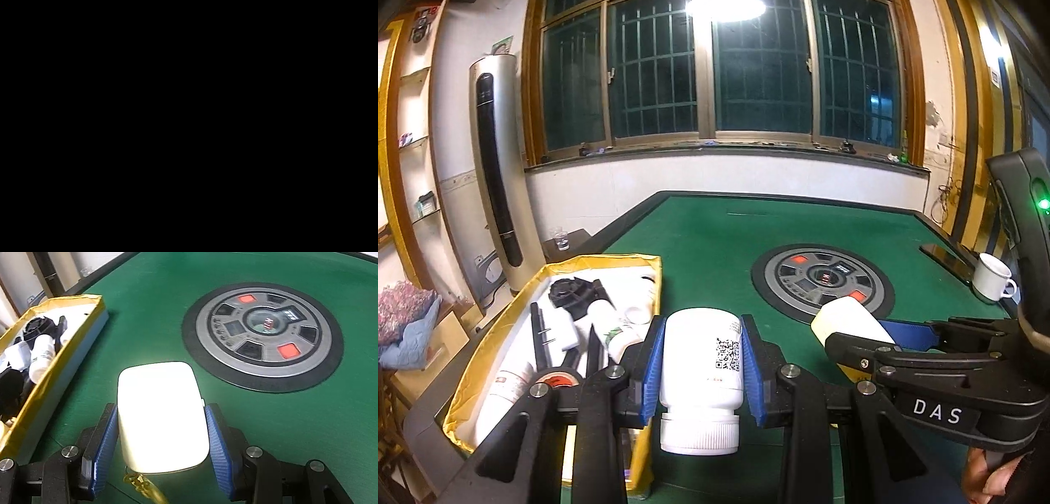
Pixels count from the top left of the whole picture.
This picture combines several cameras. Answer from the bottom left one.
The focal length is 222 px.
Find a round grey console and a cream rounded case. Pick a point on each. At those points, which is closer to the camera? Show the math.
Round grey console: at (262, 332), depth: about 25.7 cm
Cream rounded case: at (161, 416), depth: about 10.6 cm
Comparison: 10.6 < 25.7
Closer: cream rounded case
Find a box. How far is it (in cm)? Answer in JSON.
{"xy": [70, 339], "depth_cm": 26.0}
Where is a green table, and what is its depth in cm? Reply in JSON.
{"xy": [302, 434], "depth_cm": 15.8}
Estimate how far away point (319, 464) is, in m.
0.06
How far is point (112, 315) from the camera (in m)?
0.37
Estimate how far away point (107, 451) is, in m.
0.09
